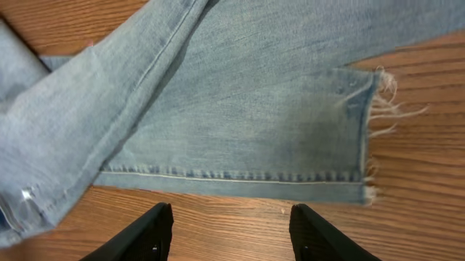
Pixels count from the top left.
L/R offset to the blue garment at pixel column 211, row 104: Left by 2 centimeters
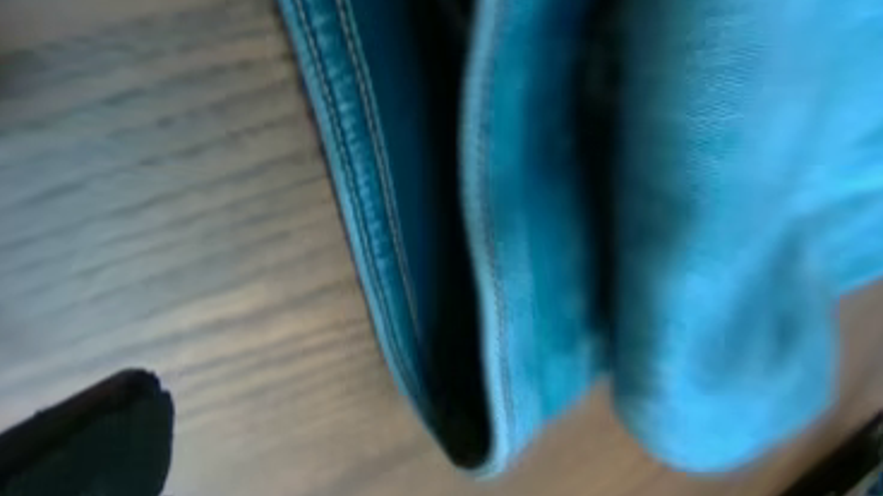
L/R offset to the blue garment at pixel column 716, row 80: Right by 3 centimeters
